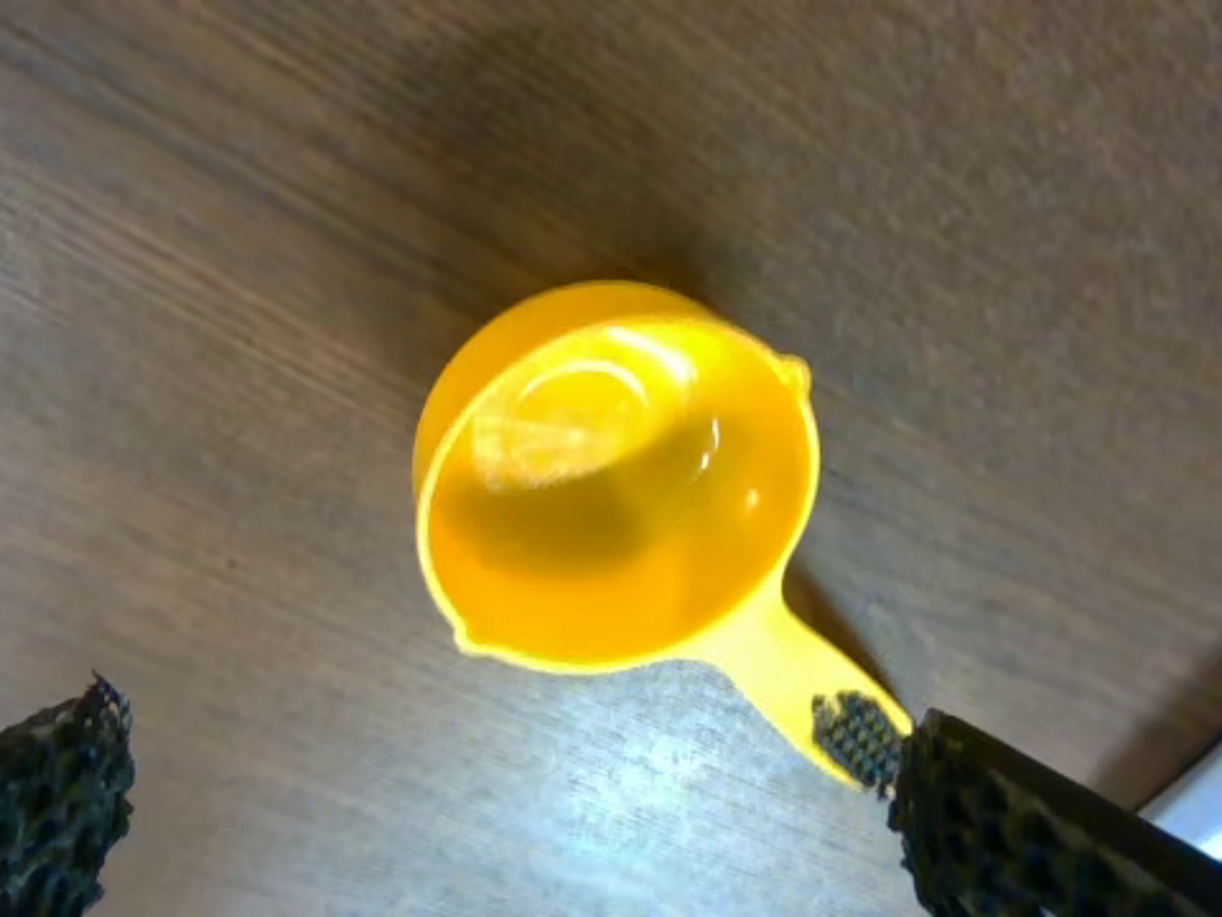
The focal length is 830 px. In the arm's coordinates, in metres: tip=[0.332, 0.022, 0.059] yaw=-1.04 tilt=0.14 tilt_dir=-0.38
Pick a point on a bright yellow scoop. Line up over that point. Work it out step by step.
Bright yellow scoop: pixel (619, 449)
Spot straight below the gripper: (488, 537)
Offset right in the image ≈ 0.025 m
Offset up in the image ≈ 0.012 m
Image right, in the arm's axes = (cos(yaw), sin(yaw)) = (cos(-1.04), sin(-1.04)) = (0.506, -0.862)
Image up, in the arm's axes = (-sin(yaw), cos(yaw)) = (0.862, 0.506)
Move = offset right × image right + offset up × image up = 0.025 × (0.506, -0.862) + 0.012 × (0.862, 0.506) = (0.023, -0.015) m
New position = tip + move = (0.332, 0.022) + (0.023, -0.015) = (0.355, 0.007) m
Length of the move = √(0.023² + (-0.015)²) = 0.027 m
Lined up before moving (within 0.02 m)? 0.027 ≥ 0.02, so no
